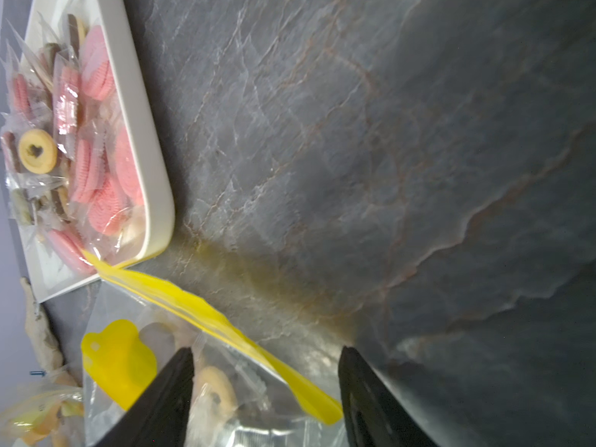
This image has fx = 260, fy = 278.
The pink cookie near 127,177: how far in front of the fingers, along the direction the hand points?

3.8 inches

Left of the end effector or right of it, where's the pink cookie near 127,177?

Left

